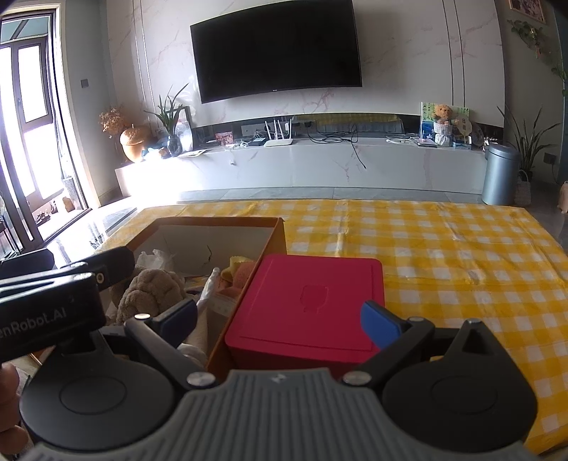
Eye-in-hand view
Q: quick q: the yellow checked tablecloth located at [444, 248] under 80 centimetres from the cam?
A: Yes
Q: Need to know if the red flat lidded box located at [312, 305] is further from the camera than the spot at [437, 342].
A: Yes
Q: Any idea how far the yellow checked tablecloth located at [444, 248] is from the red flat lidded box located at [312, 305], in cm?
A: 34.3 centimetres
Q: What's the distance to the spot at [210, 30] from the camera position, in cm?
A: 145.4 centimetres
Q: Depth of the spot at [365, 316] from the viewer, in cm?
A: 12.2 centimetres
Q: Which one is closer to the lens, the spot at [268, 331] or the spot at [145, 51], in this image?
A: The spot at [268, 331]
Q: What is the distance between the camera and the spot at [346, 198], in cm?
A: 160.1 centimetres
